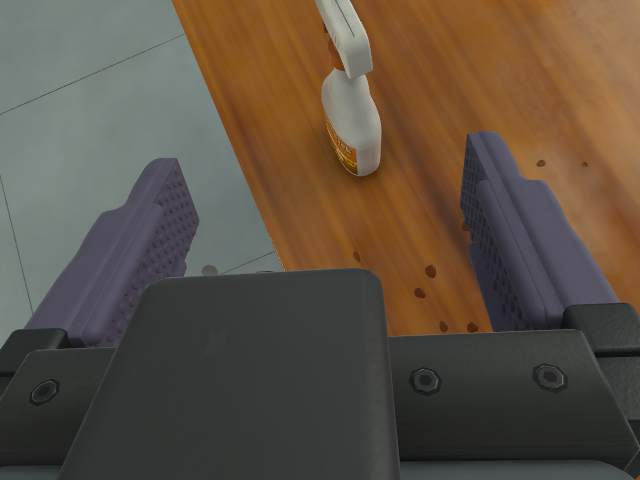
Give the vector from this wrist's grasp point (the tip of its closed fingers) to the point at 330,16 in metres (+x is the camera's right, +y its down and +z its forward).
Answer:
(0.008, -0.174, 0.236)

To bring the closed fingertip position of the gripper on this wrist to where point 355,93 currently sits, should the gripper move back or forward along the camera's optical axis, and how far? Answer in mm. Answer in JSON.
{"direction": "forward", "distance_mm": 326}

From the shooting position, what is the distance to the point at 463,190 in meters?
0.153

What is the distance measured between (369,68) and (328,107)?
130 millimetres

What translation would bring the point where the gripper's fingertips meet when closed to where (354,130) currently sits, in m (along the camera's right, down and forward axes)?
(0.039, -0.105, 0.363)

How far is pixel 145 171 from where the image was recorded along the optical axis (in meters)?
0.146

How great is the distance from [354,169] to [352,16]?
0.242m

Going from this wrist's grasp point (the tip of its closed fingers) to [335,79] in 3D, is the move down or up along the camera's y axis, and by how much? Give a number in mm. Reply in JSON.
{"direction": "up", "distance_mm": 149}

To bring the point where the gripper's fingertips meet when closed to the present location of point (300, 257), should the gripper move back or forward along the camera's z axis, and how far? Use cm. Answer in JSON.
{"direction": "forward", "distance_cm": 46.7}

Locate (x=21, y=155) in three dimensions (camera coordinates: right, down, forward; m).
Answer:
(-1.045, -0.296, 1.584)

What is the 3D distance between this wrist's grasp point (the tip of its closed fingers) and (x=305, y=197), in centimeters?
48.7

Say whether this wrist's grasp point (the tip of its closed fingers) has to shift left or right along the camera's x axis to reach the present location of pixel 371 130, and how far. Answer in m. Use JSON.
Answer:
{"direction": "right", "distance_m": 0.059}

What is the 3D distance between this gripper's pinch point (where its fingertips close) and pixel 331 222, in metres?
0.473

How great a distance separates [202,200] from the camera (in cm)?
147.1

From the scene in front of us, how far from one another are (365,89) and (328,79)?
0.047m

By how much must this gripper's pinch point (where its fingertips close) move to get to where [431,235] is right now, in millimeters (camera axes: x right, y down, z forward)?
(150, 15, 454)

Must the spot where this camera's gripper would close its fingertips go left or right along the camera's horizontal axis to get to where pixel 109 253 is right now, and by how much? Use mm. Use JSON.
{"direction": "left", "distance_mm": 54}

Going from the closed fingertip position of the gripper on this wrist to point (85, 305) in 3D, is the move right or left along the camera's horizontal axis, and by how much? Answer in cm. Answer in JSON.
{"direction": "left", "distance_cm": 5.4}

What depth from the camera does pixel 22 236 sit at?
59.63 inches

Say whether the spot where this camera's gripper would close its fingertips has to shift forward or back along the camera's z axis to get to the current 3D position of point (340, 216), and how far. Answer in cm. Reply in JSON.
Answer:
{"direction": "forward", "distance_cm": 47.3}
